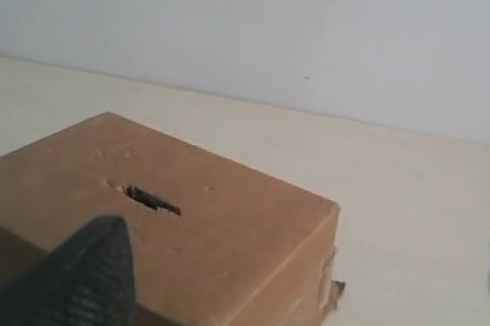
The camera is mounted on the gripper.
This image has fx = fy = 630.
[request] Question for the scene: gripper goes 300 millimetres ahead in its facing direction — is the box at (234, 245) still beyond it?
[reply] no
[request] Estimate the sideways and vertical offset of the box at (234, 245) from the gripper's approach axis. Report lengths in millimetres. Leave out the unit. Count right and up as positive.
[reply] -36, -126
